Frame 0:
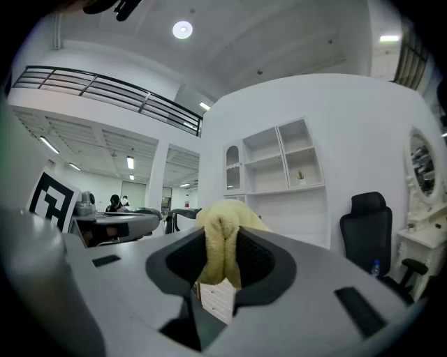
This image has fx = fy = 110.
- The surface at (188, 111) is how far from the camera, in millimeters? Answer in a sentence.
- Judging by eye, the surface at (188, 111) is 2752 millimeters from the camera.
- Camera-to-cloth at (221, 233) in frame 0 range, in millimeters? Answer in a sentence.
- The cloth at (221, 233) in frame 0 lies at roughly 92 millimeters from the camera.
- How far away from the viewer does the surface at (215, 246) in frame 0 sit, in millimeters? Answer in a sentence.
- Along the camera's viewing axis, the surface at (215, 246) in frame 0 is 90 millimeters out.
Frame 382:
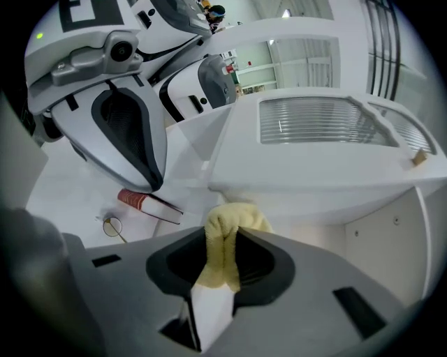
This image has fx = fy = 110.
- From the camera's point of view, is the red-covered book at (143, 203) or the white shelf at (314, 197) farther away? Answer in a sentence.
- For the white shelf at (314, 197) versus the red-covered book at (143, 203), the deeper object is the red-covered book.
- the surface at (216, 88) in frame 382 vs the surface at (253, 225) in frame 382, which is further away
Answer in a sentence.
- Ranking the surface at (216, 88) in frame 382 and the surface at (253, 225) in frame 382 by depth, the farther comes out as the surface at (216, 88) in frame 382.
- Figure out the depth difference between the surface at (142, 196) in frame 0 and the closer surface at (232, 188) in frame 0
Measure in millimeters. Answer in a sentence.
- Relative to the surface at (232, 188) in frame 0, the surface at (142, 196) in frame 0 is further back by 4166 millimeters.
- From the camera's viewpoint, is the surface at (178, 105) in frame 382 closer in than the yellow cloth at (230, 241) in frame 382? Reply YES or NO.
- NO
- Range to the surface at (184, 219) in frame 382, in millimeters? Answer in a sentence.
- The z-distance from the camera to the surface at (184, 219) in frame 382 is 389 millimeters.
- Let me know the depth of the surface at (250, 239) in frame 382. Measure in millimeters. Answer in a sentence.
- The camera sees the surface at (250, 239) in frame 382 at a depth of 75 millimeters.
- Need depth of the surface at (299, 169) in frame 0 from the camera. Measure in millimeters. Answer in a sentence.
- The distance from the camera to the surface at (299, 169) in frame 0 is 938 millimeters.
